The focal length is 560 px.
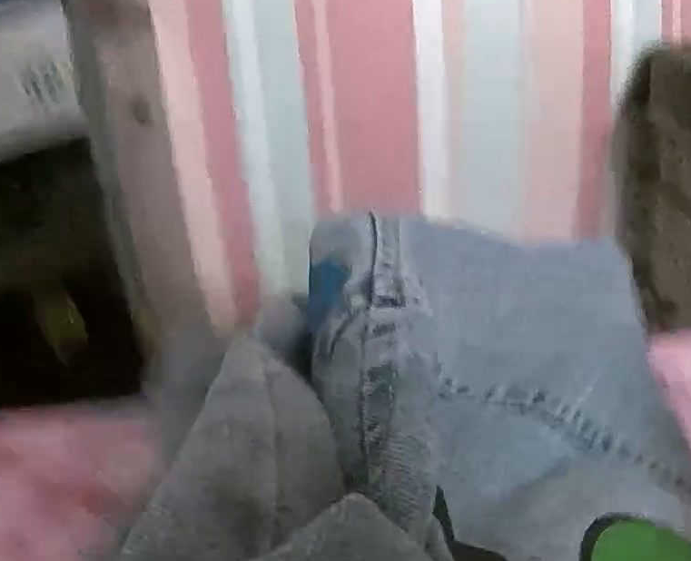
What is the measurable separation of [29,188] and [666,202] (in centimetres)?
76.6

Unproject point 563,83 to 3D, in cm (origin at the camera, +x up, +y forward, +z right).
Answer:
(29.0, 72.2, 30.1)

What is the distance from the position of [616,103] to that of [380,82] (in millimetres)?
350

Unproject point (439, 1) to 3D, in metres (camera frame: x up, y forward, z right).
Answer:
(0.372, 0.669, 0.118)

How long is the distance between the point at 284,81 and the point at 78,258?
0.373m

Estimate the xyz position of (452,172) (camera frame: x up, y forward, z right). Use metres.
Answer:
(0.154, 0.774, 0.149)

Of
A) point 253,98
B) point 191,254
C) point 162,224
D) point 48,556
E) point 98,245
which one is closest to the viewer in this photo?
point 48,556

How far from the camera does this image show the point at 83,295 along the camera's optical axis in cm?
49.4

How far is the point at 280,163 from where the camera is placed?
75.1 centimetres

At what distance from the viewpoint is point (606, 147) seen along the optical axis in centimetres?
76.7

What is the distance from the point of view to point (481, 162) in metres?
0.769

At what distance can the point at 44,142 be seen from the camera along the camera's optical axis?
1.301 ft

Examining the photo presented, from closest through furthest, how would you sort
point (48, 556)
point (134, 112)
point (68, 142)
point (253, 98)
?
1. point (48, 556)
2. point (68, 142)
3. point (134, 112)
4. point (253, 98)

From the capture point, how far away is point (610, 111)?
74.2cm

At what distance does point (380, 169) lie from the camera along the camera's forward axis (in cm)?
76.5

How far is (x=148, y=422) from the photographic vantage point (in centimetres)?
32.4

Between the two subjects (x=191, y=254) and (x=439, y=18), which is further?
(x=191, y=254)

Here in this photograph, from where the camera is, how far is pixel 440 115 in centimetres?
73.7

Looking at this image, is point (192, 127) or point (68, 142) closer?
point (68, 142)

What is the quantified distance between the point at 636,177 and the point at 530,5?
0.988 feet

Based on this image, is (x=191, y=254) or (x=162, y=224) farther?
(x=191, y=254)

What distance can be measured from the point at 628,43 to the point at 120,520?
839mm

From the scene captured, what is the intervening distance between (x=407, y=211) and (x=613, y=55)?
39.0 centimetres
